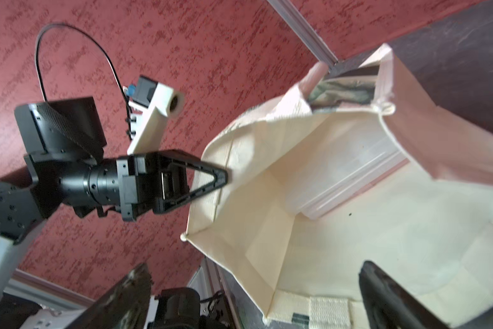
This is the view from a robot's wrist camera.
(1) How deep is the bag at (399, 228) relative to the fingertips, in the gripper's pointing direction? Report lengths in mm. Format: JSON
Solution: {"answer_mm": 147}
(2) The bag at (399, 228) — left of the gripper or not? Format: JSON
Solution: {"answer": false}
